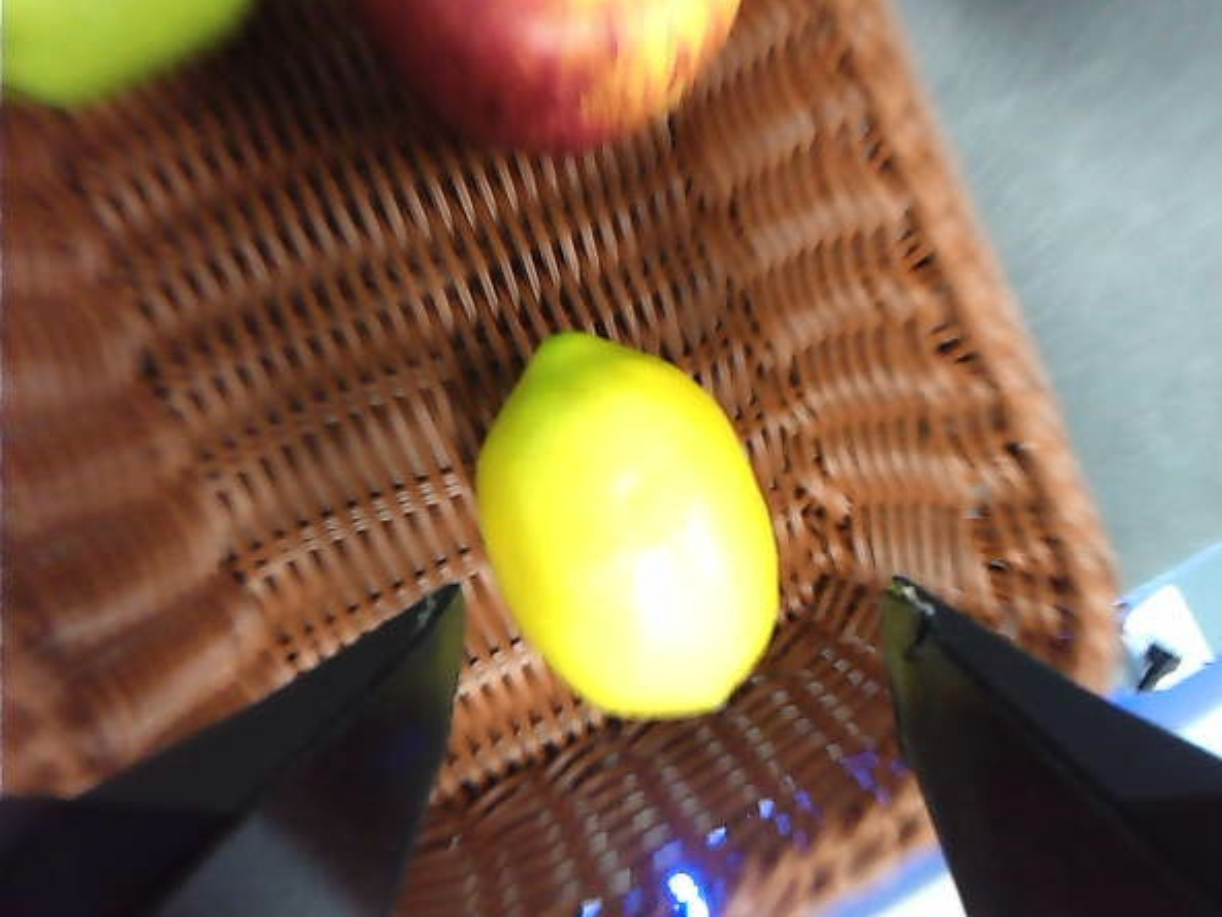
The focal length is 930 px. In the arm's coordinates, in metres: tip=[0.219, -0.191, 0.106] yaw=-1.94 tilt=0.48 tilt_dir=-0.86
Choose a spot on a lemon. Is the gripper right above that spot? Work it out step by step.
Lemon: at (628, 523)
Going straight down, the gripper lands at: (620, 581)
Gap right in the image ≈ 0.002 m
Gap up in the image ≈ 0.011 m
Image right, in the arm's axes = (cos(yaw), sin(yaw)) = (cos(-1.94), sin(-1.94)) = (-0.361, -0.933)
Image up, in the arm's axes = (-sin(yaw), cos(yaw)) = (0.933, -0.361)
Move = gap right · image right + gap up · image up = 0.002 · (-0.361, -0.933) + 0.011 · (0.933, -0.361) = (0.010, -0.006) m
Target = tip + move = (0.219, -0.191) + (0.010, -0.006) = (0.229, -0.197) m
Distance to move = √(0.010² + (-0.006)²) = 0.012 m
Lined up (within 0.02 m)? 0.012 < 0.02, so yes
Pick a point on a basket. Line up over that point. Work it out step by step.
Basket: at (865, 341)
Going straight down, the gripper lands at: (620, 581)
Gap right in the image ≈ 0.061 m
Gap up in the image ≈ 0.050 m
Image right, in the arm's axes = (cos(yaw), sin(yaw)) = (cos(-1.94), sin(-1.94)) = (-0.361, -0.933)
Image up, in the arm's axes = (-sin(yaw), cos(yaw)) = (0.933, -0.361)
Move = gap right · image right + gap up · image up = 0.061 · (-0.361, -0.933) + 0.050 · (0.933, -0.361) = (0.025, -0.075) m
Target = tip + move = (0.219, -0.191) + (0.025, -0.075) = (0.244, -0.266) m
Distance to move = √(0.025² + (-0.075)²) = 0.079 m
Already lined up (within 0.02 m)? 0.079 ≥ 0.02, so no
